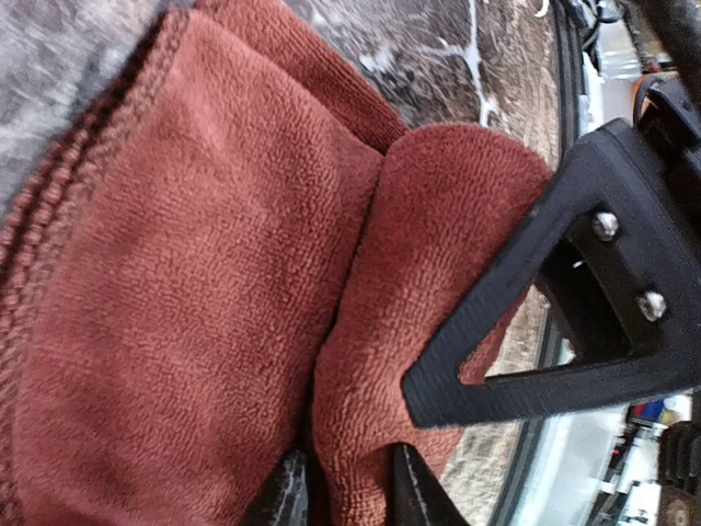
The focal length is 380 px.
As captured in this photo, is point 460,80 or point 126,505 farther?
point 460,80

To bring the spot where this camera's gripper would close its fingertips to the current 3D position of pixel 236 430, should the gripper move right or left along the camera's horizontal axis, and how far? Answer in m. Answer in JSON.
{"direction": "left", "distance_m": 0.030}

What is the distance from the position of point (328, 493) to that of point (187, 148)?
0.09 meters

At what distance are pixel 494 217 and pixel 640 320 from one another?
4.3 cm

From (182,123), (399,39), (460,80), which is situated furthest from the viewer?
(460,80)

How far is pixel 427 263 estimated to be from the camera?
0.08 m

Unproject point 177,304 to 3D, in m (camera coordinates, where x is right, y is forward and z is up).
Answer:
(-0.039, 0.084, -0.010)

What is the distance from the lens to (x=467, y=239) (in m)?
0.08

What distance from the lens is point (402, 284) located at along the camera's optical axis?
85 millimetres

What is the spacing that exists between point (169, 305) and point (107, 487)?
0.180 feet

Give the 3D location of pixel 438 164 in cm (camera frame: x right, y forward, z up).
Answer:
(2.4, 9.0, 2.5)

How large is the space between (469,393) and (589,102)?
335mm

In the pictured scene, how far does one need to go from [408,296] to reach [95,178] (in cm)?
7.9

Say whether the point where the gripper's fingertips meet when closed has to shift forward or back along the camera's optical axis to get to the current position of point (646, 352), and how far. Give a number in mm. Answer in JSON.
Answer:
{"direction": "back", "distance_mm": 30}

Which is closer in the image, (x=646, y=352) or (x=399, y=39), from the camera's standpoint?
(x=646, y=352)

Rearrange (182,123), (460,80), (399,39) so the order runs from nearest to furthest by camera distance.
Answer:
(182,123) → (399,39) → (460,80)

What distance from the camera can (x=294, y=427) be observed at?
0.09 m

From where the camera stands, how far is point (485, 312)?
3.14 inches

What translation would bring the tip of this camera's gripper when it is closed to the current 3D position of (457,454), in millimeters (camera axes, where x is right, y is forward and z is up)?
(59, 84, -47)

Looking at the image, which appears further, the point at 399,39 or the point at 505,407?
the point at 399,39

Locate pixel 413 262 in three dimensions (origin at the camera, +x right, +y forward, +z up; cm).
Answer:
(1.7, 8.5, 0.0)

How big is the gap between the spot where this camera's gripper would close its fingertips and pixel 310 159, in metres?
0.08

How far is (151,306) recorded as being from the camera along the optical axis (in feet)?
0.27

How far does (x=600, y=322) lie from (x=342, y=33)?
0.14 meters

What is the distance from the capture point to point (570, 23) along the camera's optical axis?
0.27 meters

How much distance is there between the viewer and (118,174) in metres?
0.08

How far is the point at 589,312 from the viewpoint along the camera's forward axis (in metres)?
0.11
